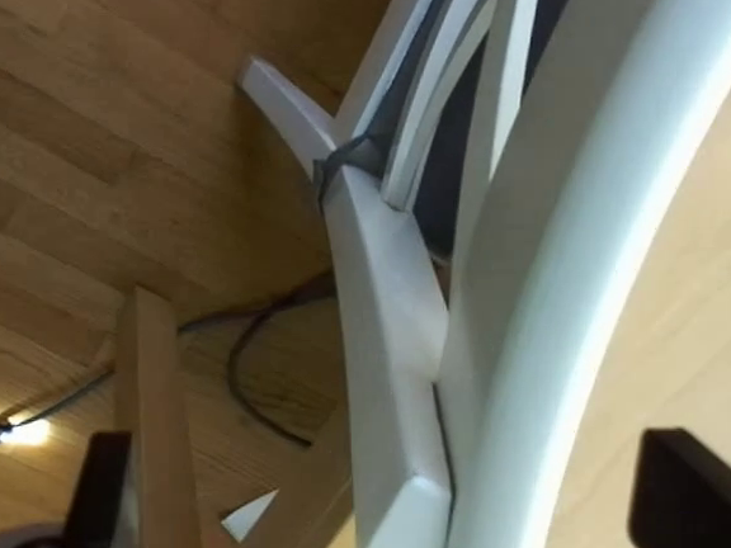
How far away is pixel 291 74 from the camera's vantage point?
1119mm

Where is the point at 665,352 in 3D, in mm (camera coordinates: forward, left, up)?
(446, -133, -36)

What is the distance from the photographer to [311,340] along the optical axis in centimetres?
126.1

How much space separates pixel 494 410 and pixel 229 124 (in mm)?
930

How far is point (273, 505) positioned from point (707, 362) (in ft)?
0.791

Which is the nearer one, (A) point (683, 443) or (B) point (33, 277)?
(A) point (683, 443)

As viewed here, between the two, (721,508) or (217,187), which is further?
(217,187)

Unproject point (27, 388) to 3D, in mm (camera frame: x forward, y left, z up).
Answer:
(1180, 449, -151)

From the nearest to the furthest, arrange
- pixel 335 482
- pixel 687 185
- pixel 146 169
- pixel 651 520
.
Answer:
pixel 651 520 < pixel 687 185 < pixel 335 482 < pixel 146 169

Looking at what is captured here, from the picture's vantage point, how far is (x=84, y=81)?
1.056 metres

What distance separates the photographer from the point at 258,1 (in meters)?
1.078

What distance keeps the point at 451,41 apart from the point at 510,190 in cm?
33.9

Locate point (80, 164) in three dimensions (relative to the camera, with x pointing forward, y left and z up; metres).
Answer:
(1.089, 0.341, 0.133)

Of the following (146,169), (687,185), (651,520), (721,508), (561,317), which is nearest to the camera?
(721,508)

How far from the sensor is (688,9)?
21.1cm

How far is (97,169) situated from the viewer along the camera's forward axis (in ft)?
3.600

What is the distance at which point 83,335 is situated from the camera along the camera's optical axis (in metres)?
1.171

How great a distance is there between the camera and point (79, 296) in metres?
1.151

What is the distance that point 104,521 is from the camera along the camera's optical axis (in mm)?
120

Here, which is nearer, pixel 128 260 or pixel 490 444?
pixel 490 444

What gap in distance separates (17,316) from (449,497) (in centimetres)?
100.1

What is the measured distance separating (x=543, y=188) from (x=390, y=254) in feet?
0.796

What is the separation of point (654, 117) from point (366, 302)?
0.692ft
